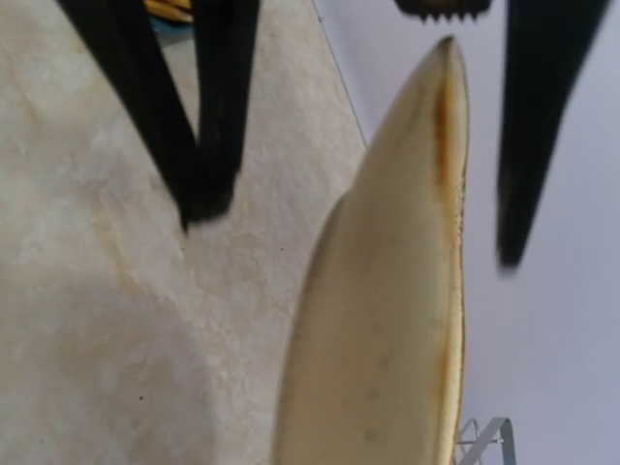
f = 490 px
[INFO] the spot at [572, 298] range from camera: 51.0 cm
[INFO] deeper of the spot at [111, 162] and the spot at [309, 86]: The spot at [309, 86]
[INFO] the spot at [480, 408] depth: 63.5 cm
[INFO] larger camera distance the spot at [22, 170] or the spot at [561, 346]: The spot at [561, 346]
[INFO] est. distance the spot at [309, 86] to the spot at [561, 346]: 41.3 cm
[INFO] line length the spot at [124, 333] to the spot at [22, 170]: 10.7 cm
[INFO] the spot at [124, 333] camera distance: 27.4 cm
